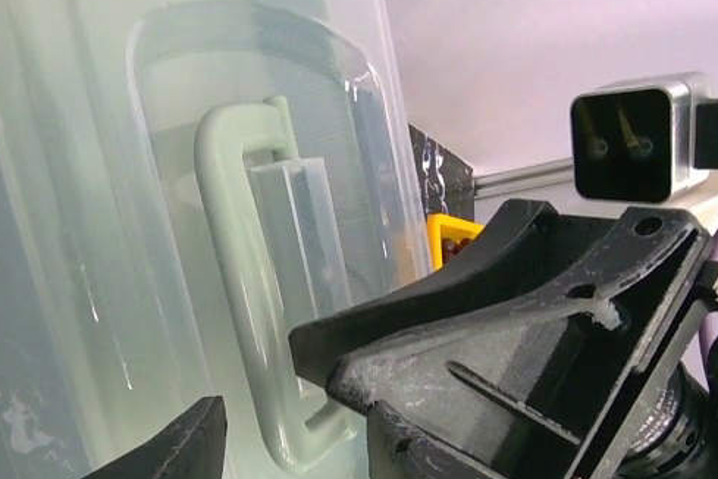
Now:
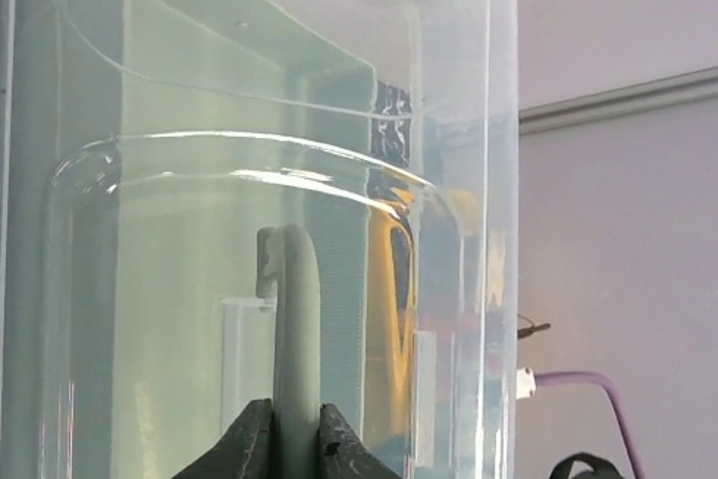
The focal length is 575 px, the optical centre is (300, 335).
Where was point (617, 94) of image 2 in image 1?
hidden
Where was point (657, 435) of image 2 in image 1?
hidden
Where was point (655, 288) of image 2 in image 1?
hidden
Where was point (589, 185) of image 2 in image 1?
hidden
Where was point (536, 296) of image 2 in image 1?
hidden
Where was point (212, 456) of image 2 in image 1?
on the gripper
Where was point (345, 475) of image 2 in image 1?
on the gripper
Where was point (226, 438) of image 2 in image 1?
on the gripper
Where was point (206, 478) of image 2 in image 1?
on the gripper
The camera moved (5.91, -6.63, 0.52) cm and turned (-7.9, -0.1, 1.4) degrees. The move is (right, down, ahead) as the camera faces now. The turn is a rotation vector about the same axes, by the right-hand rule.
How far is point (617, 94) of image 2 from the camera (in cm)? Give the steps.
In image 1: hidden, so can't triangulate
Estimated depth ~ 73.4 cm
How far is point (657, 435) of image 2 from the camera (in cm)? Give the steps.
In image 1: hidden, so can't triangulate
Estimated depth ~ 75.4 cm
